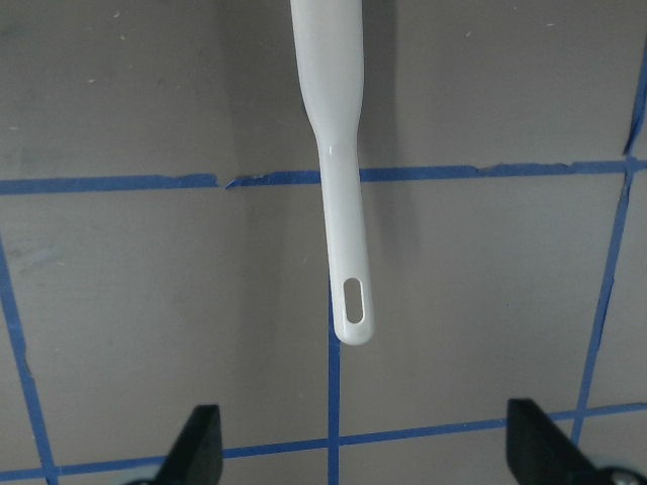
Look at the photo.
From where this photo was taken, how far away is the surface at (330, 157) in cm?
28 centimetres
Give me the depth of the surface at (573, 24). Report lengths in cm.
33 centimetres
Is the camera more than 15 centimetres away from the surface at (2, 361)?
yes
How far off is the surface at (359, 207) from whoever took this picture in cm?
28 centimetres
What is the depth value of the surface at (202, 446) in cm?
12 centimetres
